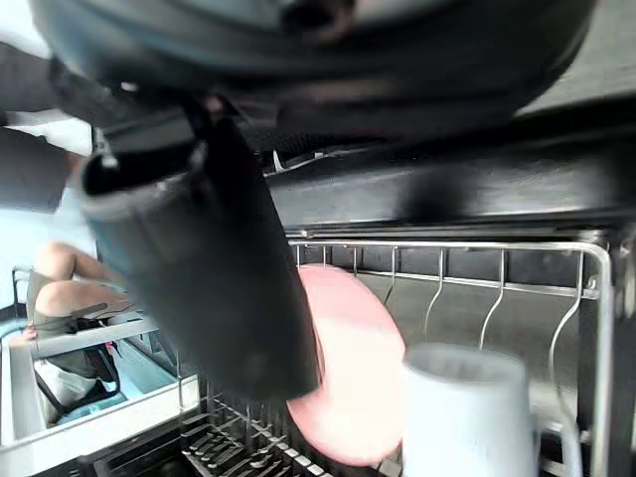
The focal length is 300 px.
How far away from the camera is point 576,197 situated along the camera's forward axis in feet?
0.407

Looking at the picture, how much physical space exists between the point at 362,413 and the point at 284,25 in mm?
299

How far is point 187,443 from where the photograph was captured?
44.9 centimetres

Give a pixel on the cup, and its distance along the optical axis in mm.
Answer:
(467,407), 162 mm

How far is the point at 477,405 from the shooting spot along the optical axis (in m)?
0.161

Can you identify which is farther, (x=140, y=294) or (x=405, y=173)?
(x=405, y=173)

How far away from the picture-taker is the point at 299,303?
0.061 metres

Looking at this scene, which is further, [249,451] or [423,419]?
[249,451]

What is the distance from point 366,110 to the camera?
10.1cm

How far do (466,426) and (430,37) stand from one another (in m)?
0.181

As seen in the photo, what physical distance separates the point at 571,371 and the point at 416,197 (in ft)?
0.476

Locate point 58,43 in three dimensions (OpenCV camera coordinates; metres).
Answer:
(-0.038, -0.028, 0.041)

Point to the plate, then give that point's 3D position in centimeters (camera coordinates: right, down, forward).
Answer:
(359, 378), at (3.2, 12.6, 27.7)

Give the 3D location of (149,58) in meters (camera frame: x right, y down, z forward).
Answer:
(-0.026, -0.027, 0.044)

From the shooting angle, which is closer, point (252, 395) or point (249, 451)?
point (252, 395)

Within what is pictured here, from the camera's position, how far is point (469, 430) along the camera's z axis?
0.160m

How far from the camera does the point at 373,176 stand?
17.8 cm

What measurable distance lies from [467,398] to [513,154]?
12.8cm

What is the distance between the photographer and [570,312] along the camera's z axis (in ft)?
0.595

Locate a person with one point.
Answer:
[60, 289]
